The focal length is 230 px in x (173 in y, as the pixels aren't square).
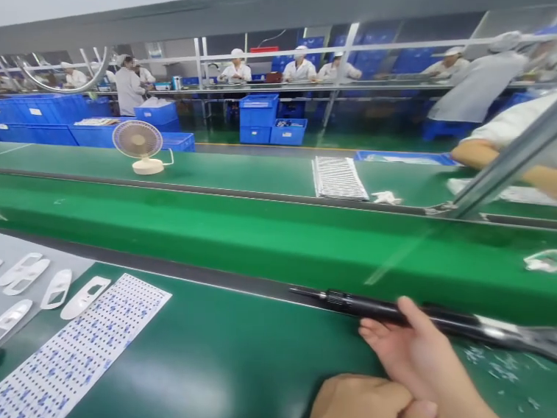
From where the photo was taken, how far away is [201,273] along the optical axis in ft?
1.33

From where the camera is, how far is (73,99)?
186.6cm

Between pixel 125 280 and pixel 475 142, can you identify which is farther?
pixel 475 142

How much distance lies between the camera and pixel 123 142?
2.090 ft

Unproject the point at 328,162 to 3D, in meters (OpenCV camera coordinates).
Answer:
(0.162, -0.218, 0.879)

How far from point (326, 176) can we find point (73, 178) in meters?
0.83

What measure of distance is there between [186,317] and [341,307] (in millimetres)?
233

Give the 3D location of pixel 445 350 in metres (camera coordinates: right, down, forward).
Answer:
(0.171, 0.204, 0.301)

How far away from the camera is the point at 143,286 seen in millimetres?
363

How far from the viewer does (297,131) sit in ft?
11.02

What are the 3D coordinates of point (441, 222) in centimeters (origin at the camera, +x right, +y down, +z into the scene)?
(38.2, 4.4, 69.0)

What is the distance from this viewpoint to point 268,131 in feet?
10.01

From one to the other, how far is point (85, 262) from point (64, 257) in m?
0.06

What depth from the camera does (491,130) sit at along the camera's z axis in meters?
0.92

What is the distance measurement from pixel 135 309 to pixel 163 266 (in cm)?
11.0

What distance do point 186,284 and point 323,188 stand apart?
51.0 centimetres

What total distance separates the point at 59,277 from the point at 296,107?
191.13 inches

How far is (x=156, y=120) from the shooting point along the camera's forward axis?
9.770 feet

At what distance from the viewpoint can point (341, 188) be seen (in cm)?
72.9
